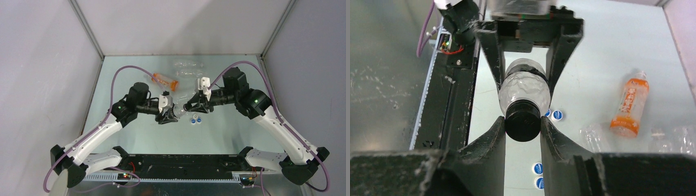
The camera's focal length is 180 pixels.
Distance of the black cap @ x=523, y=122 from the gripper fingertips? 0.4 centimeters.
